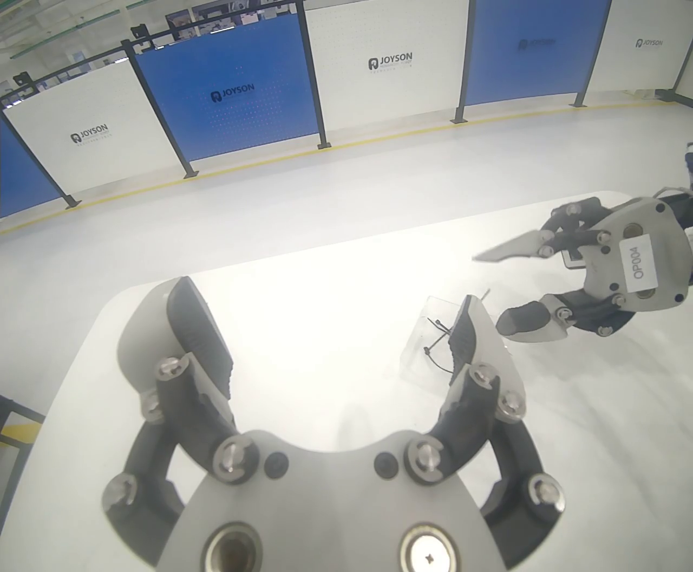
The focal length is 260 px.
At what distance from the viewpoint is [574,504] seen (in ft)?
0.629

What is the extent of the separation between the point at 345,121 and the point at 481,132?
1327 mm

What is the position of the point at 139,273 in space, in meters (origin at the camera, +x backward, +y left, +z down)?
(-1.685, 1.310, -0.082)

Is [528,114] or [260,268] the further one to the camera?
[528,114]

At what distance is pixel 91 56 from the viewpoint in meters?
2.302

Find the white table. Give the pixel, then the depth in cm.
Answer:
(302, 281), 41.8 cm

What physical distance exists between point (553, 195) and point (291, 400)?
2060 millimetres

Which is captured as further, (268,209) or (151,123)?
(151,123)

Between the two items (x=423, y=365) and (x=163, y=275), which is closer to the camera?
(x=423, y=365)

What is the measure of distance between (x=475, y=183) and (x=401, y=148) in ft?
2.924

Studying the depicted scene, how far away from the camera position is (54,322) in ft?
4.916

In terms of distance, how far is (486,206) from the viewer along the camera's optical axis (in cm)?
162.0

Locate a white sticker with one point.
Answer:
[639,259]

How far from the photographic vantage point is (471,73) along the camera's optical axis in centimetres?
237.8

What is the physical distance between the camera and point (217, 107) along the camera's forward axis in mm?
2348

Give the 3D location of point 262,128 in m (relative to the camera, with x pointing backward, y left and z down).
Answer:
(-2.533, 0.735, -1.567)

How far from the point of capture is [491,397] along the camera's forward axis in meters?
0.076

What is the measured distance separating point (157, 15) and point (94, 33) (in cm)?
69.6

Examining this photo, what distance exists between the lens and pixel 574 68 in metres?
2.321
